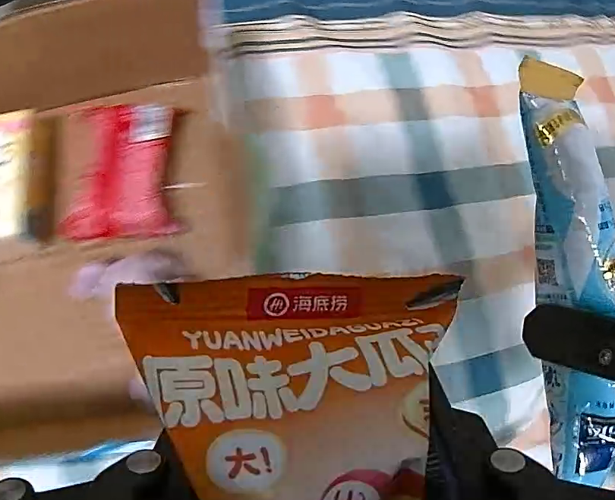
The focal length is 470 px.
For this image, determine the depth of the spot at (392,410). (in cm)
Approx. 8.3 centimeters
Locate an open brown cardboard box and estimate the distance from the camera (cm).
(14,341), 28.5 centimeters
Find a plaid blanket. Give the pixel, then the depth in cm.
(394,159), 35.3 centimeters
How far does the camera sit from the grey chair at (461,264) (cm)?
Can't see any grey chair
